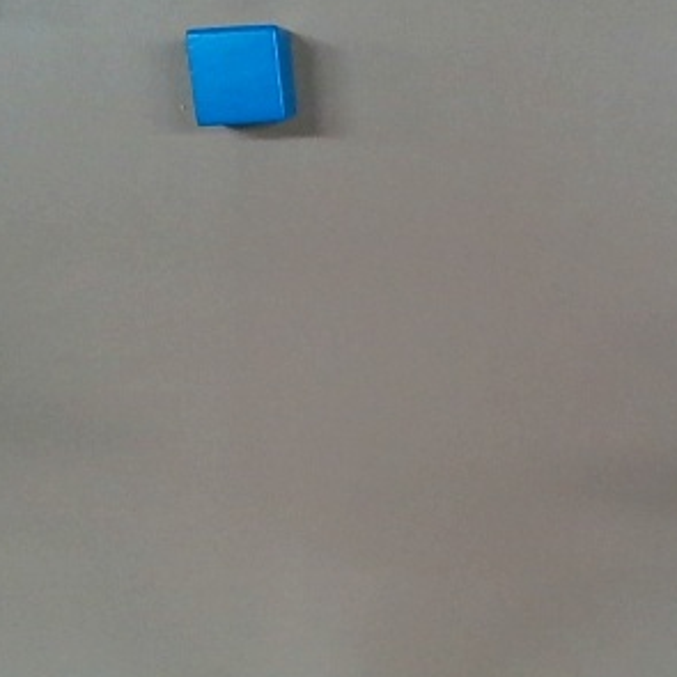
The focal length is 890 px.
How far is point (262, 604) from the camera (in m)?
0.66
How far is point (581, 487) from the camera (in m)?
0.62
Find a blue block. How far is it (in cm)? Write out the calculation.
Location: (242, 74)
Opposite edges: (191, 79), (292, 72)
Apparent size = sqrt((292 - 191)^2 + (79 - 72)^2) = 101 px
Actual size: about 5.5 cm
Depth = focal length * actual size / apparent size = 890 * 5.5 / 101 = 48.5 cm
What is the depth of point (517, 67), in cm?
52.1
